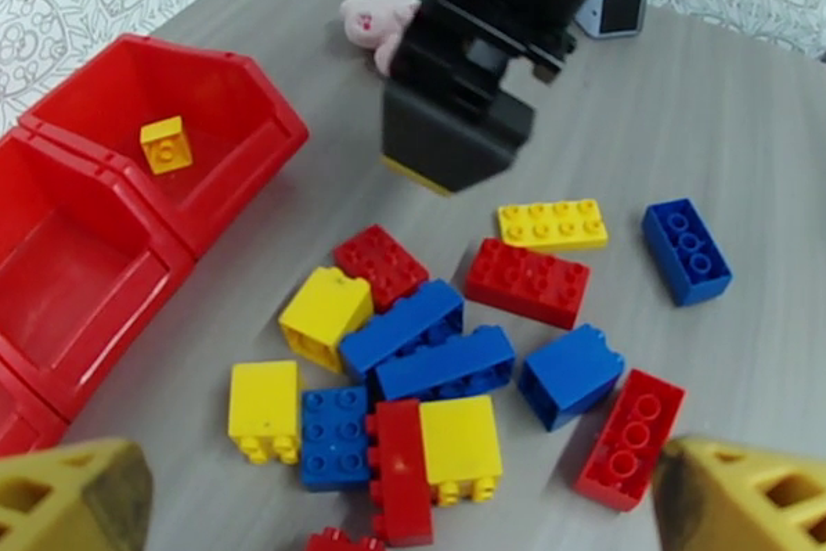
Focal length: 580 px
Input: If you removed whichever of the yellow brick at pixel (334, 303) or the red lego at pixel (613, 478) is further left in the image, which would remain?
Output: the red lego
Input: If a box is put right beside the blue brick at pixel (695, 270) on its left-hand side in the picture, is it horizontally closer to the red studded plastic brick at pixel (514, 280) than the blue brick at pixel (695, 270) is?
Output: yes
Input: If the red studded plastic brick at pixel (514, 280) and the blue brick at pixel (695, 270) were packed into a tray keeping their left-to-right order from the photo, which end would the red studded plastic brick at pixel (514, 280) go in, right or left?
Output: left
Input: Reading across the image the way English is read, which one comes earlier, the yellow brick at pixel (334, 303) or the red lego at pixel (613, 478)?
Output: the yellow brick
